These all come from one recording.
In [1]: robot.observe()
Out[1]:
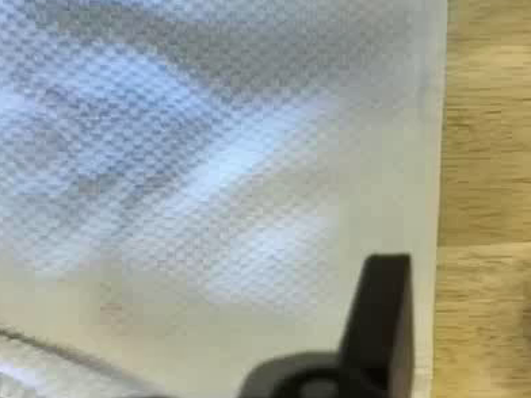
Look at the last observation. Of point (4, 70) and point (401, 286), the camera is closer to point (401, 286).
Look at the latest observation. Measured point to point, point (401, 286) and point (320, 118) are 26 centimetres apart.
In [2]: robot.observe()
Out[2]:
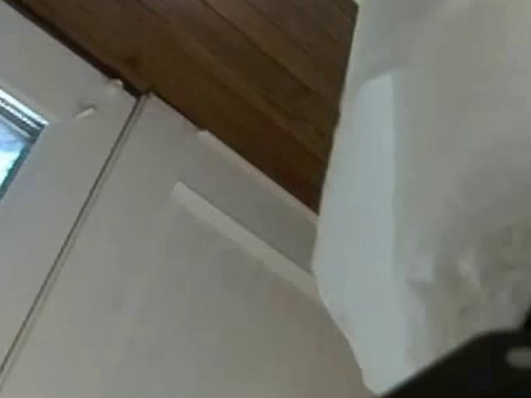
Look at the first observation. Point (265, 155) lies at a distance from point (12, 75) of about 9 centimetres.
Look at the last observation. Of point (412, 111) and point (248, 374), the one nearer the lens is point (412, 111).
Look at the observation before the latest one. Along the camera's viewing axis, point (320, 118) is 40 centimetres out.
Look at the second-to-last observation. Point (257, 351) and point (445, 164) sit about 12 centimetres from each other.
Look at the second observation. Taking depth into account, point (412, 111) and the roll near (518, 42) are 2 centimetres apart.
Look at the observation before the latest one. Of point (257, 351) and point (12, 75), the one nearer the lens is point (12, 75).
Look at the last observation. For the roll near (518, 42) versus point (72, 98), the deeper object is point (72, 98).
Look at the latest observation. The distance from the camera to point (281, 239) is 204 centimetres.
